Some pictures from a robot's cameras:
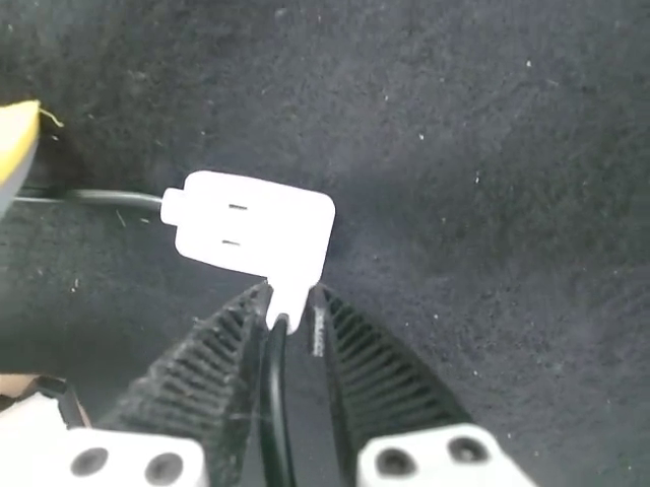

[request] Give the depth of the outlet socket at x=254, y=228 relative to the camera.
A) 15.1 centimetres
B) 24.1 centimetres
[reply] A
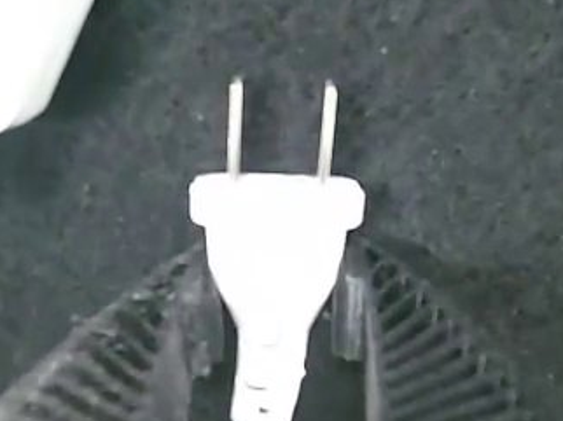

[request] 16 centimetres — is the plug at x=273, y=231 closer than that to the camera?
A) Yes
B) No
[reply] A
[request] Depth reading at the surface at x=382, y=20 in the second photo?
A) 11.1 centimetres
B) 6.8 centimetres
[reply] A
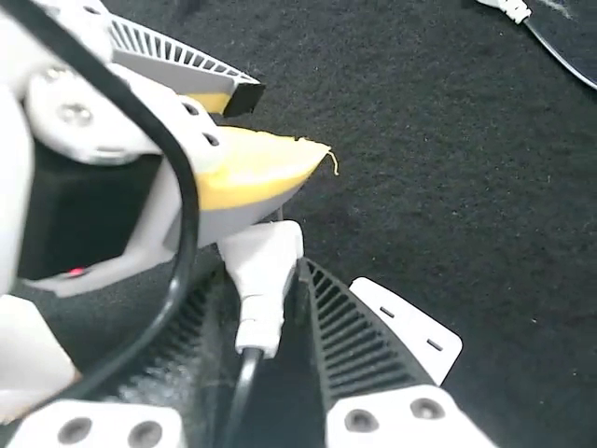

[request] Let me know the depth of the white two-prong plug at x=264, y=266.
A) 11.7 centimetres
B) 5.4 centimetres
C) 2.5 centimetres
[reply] A
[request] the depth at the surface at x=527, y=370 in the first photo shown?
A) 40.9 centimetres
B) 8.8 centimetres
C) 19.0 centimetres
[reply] C
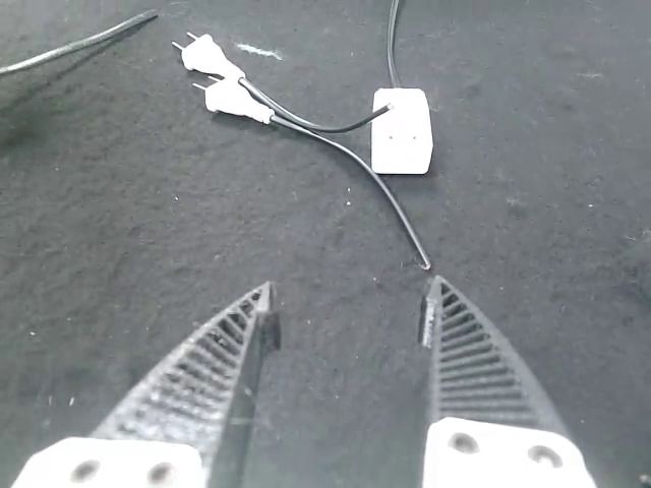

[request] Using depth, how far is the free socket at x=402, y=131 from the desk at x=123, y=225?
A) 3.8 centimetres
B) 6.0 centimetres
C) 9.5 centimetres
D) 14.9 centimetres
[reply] D
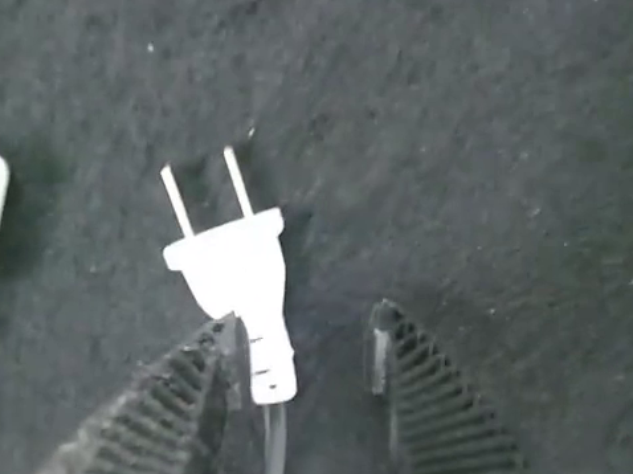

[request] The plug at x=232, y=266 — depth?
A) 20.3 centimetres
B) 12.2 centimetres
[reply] B
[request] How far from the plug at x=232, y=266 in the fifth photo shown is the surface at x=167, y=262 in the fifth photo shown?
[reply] 1.6 centimetres
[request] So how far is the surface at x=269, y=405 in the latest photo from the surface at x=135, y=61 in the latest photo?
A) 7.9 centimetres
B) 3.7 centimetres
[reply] A
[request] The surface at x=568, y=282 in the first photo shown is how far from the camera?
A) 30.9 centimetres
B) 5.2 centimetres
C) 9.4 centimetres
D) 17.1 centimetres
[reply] D
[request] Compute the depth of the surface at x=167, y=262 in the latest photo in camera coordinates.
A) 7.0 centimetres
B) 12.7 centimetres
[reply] B
